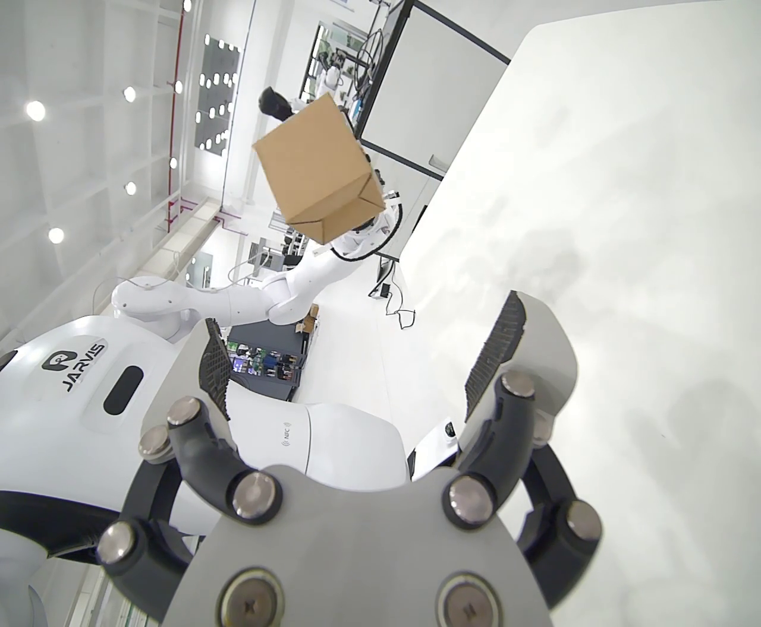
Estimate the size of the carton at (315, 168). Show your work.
True span: about 11.2 cm
Endpoints: (288, 118), (348, 230)
Span in the image = sqrt((348 - 288)^2 + (230 - 118)^2) = 127 px
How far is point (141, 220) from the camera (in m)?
5.103
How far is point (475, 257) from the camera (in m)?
0.518
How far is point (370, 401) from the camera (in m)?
2.272
